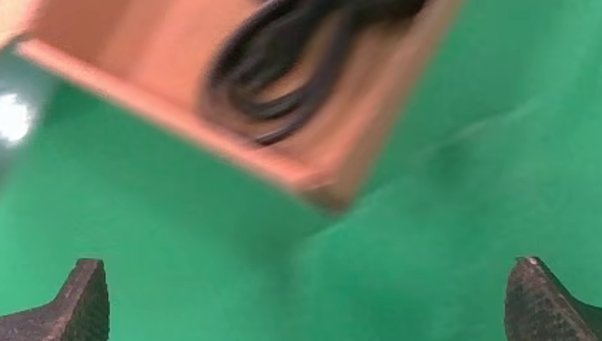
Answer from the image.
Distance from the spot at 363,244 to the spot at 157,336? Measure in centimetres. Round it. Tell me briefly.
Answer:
approx 11 cm
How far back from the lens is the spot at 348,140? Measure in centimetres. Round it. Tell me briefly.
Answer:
Maybe 27 cm.
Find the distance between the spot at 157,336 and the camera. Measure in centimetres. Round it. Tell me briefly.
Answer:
Close to 31 cm.
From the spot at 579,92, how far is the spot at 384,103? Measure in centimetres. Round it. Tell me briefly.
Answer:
About 8 cm apart.
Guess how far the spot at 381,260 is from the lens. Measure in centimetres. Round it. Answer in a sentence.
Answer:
The spot at 381,260 sits about 28 cm away.
